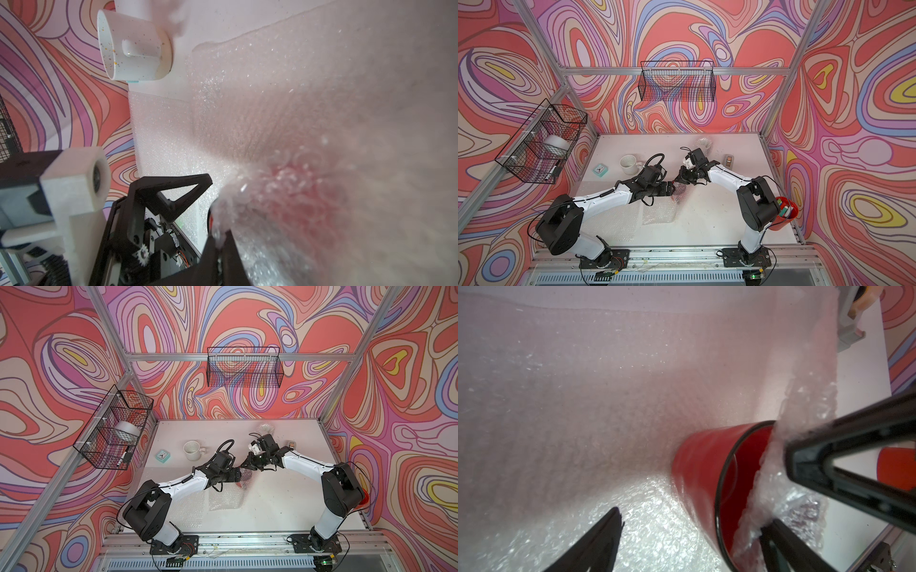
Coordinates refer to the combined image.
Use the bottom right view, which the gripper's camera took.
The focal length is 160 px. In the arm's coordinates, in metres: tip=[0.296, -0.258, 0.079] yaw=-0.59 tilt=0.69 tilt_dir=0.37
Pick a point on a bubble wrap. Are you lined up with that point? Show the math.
Bubble wrap: pixel (597, 385)
Where the gripper would land if lowered straight down: (658, 488)
Error right in the picture ≈ -0.053 m
Error up in the picture ≈ 0.085 m
Picture right, in the arm's axes = (cos(yaw), sin(yaw)) = (cos(-0.59), sin(-0.59)) = (0.831, -0.556)
Picture up, in the arm's axes = (-sin(yaw), cos(yaw)) = (0.556, 0.831)
Move = error right · picture right + error up · picture up = -0.053 · (0.831, -0.556) + 0.085 · (0.556, 0.831) = (0.003, 0.100) m
Target = tip + move = (0.296, -0.258) + (0.003, 0.100) = (0.299, -0.158) m
Length of the move = √(0.003² + 0.100²) = 0.100 m
Lined up (within 0.02 m)? 0.100 ≥ 0.02, so no
